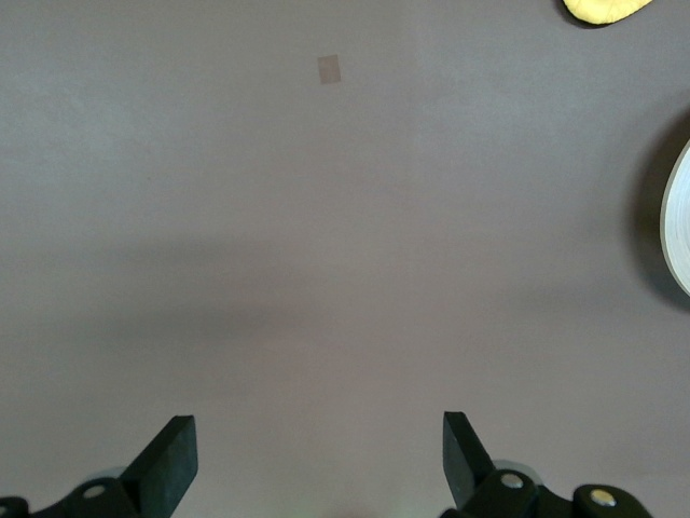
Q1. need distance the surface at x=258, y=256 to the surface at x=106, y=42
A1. That's roughly 296 millimetres.

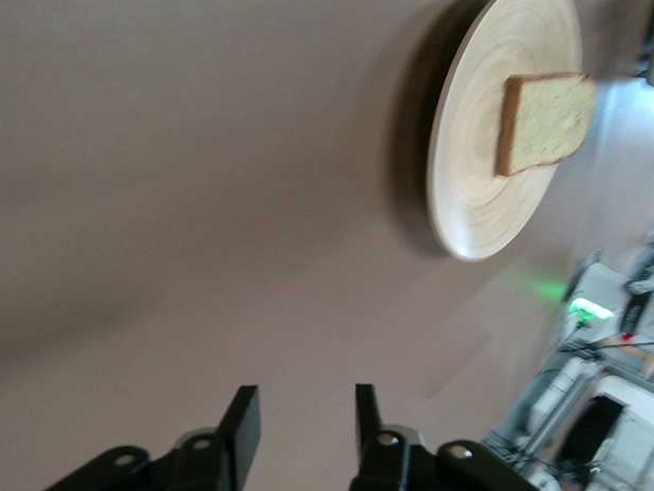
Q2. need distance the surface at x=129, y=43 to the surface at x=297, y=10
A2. That's roughly 117 millimetres.

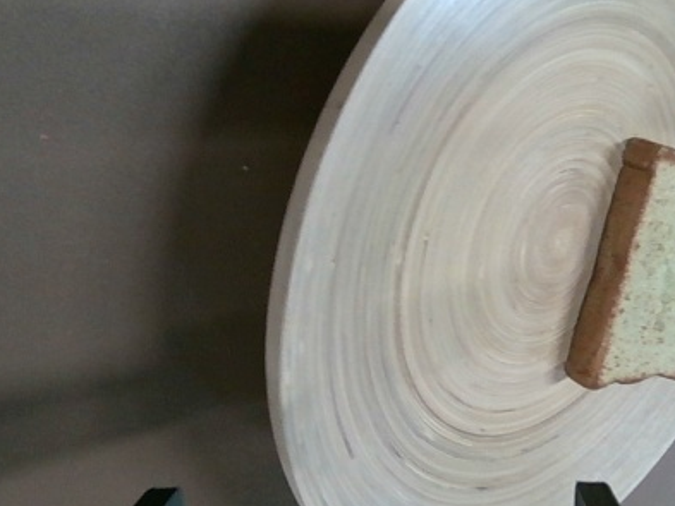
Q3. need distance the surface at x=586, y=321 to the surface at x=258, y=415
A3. That's roughly 158 millimetres.

